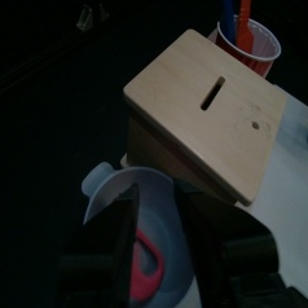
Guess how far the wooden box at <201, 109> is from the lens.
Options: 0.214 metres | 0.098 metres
0.214 metres
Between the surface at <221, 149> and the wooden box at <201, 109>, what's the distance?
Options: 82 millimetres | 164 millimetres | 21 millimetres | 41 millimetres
41 millimetres
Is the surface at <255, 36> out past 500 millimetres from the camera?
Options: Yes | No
No
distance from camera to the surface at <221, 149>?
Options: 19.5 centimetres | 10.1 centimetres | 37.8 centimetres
19.5 centimetres
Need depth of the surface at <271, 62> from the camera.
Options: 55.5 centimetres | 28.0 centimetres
28.0 centimetres
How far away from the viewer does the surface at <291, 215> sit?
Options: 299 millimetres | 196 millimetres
299 millimetres
